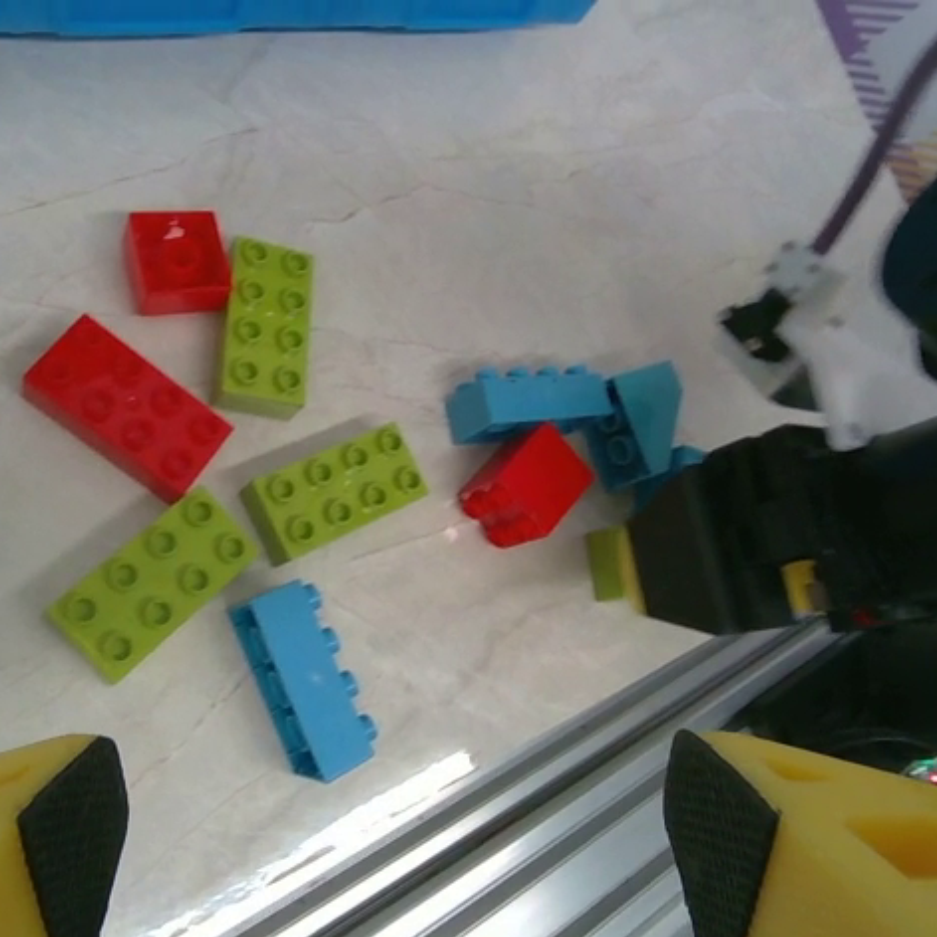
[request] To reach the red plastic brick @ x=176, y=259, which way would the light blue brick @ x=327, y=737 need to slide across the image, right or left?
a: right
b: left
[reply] b: left
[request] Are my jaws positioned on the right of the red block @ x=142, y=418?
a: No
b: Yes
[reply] b: Yes
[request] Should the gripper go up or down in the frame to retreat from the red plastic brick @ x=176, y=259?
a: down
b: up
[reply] a: down
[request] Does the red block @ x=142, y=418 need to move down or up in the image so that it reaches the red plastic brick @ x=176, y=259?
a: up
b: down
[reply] a: up
